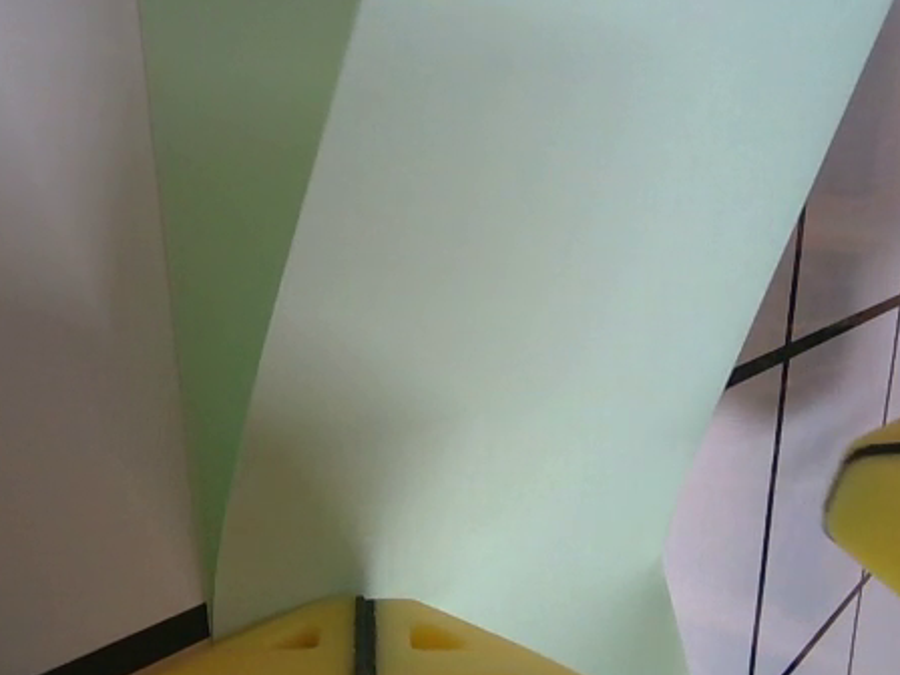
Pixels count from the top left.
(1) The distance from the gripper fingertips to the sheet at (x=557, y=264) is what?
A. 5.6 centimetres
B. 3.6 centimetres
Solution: A. 5.6 centimetres
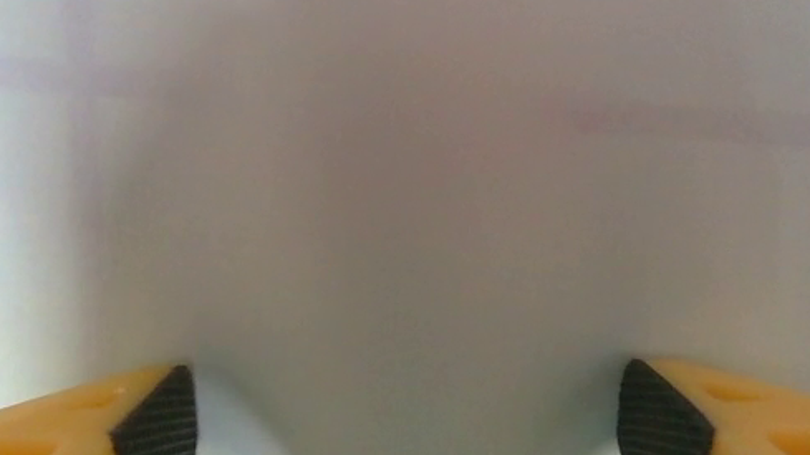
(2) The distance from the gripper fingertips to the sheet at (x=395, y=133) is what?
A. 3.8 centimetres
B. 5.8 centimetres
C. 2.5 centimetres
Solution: A. 3.8 centimetres
